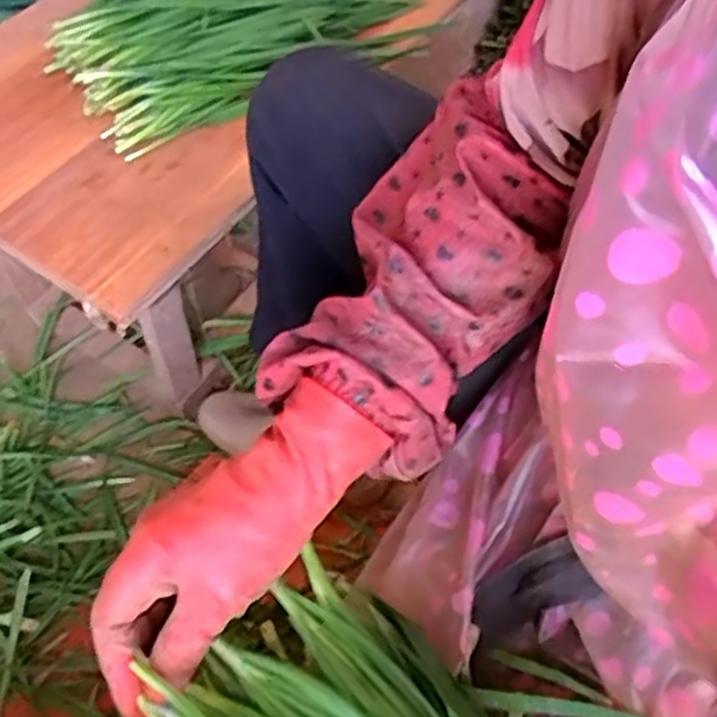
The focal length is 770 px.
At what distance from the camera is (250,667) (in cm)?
36.8

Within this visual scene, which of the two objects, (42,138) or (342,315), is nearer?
(342,315)

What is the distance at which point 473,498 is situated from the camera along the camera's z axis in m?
0.447

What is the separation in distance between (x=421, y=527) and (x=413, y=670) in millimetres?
85

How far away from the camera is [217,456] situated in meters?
0.863

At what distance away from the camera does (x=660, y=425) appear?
22.4cm

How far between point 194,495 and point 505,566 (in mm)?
180

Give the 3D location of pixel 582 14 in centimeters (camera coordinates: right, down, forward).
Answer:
(8.9, -13.7, 30.7)

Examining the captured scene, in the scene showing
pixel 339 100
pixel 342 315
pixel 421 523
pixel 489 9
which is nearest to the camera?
pixel 342 315

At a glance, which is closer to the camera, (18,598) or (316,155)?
(316,155)

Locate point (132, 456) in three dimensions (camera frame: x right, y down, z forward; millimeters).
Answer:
(-252, 109, 856)

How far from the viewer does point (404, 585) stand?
446mm

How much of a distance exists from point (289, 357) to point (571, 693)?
0.217 m

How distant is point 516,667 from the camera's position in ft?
1.368

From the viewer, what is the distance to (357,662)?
1.230 feet

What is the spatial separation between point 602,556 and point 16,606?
604 millimetres

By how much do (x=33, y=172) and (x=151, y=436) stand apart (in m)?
0.319

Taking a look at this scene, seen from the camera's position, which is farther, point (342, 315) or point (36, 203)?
point (36, 203)

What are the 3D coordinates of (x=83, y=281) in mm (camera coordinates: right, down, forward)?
(-226, -63, 624)

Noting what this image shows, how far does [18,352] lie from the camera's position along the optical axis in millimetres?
911

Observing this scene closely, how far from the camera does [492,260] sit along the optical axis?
376 millimetres

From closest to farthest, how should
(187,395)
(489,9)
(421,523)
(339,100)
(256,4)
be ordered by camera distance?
(421,523) < (339,100) < (256,4) < (187,395) < (489,9)

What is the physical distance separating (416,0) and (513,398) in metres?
0.579
